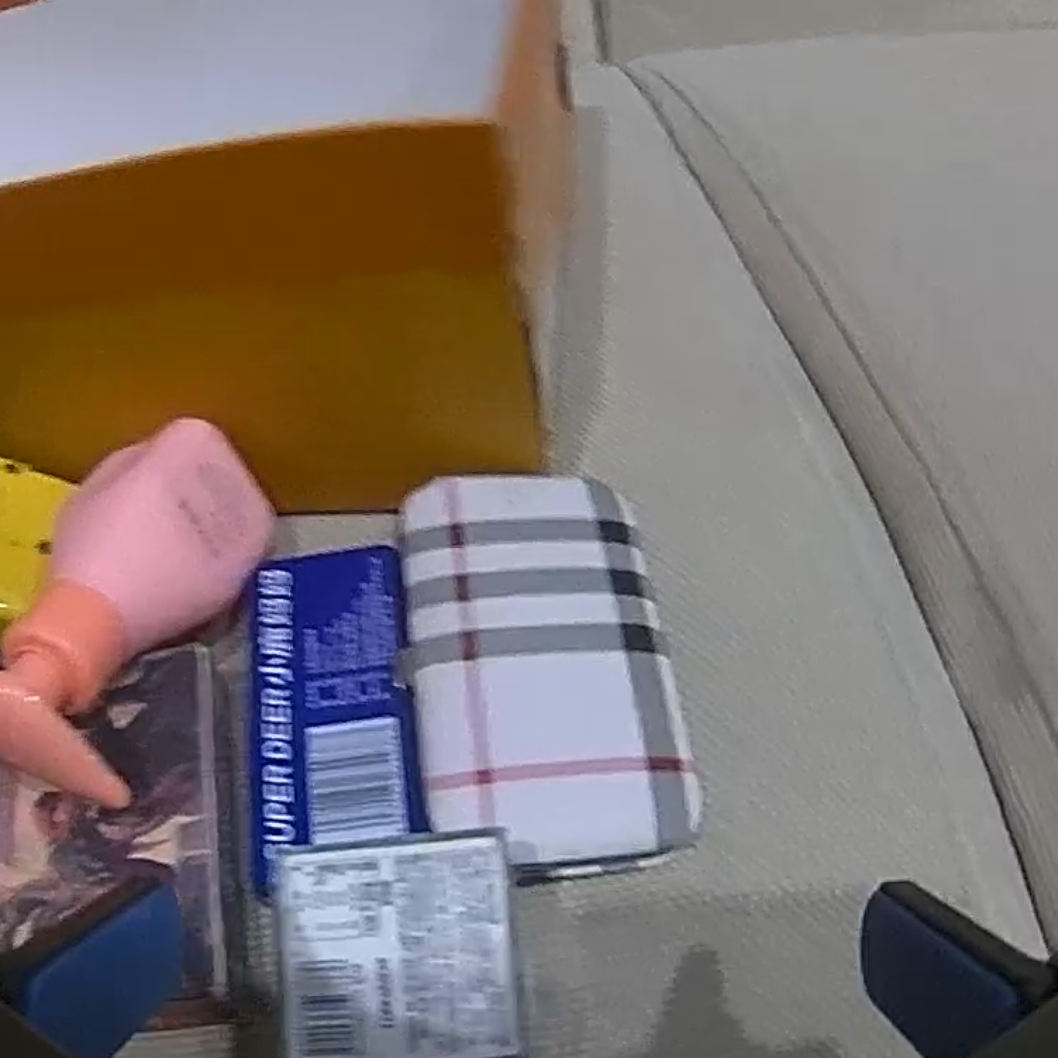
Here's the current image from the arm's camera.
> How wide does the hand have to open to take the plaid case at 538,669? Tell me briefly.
Best guess: 5.8 cm.
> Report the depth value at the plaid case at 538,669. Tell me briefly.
23.4 cm, roughly.
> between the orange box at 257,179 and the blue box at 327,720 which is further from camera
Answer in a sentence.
I'd go with the blue box.
